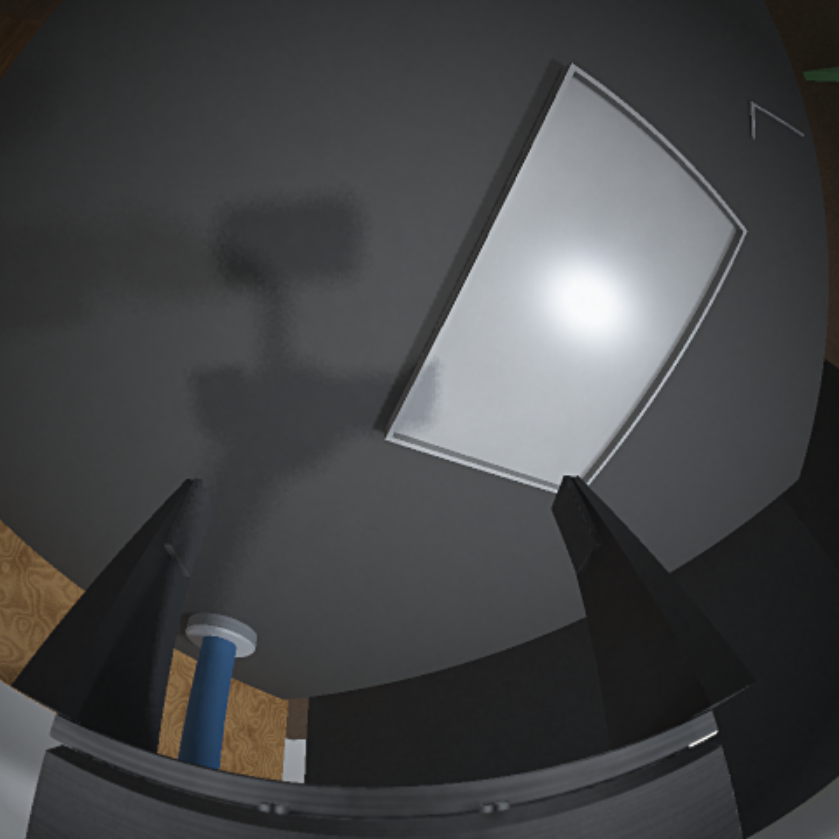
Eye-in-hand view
How far in the gripper's pointing direction does the tray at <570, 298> lie beyond the fingertips? A rough figure will do.
13 centimetres
How much does the wrist need to advance for the fingertips to be even with the spot at <242, 252>? A rough figure will do.
13 centimetres
What is the projected distance from the fingertips to the spot at <158, 493> along the approach direction? A rough figure will do.
12 centimetres
Where is the tray left-right relative to the gripper fingers, and how far? A rough figure will do.
right: 11 centimetres
How far are the gripper fingertips from the spot at <509, 617>? A rough figure will do.
40 centimetres
Please say whether the spot at <158, 493> lies to the right of the robot's hand. (Y/N)
N
The spot at <242, 252> sideways from the fingers: how far? A rough figure will do.
left: 8 centimetres
